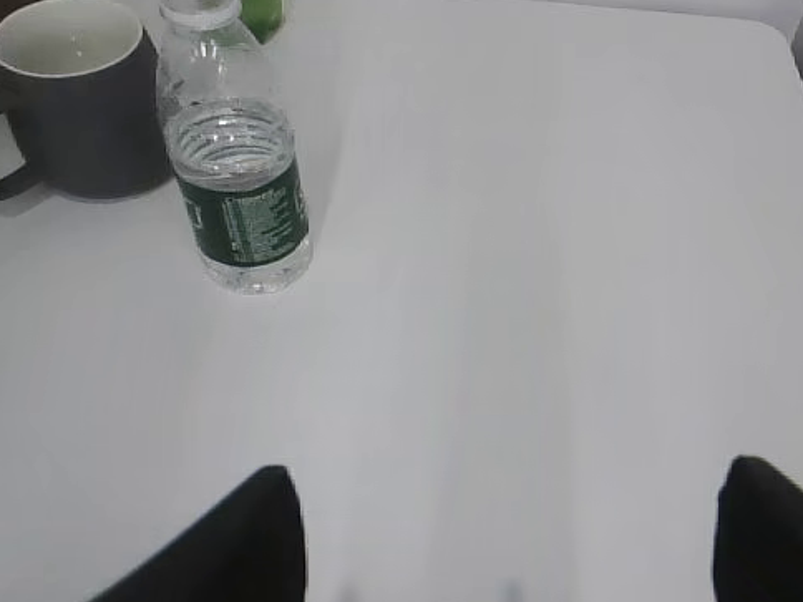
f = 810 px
you're the gripper. is the bottle at (228, 131) less than 79 cm from your fingertips? Yes or no? Yes.
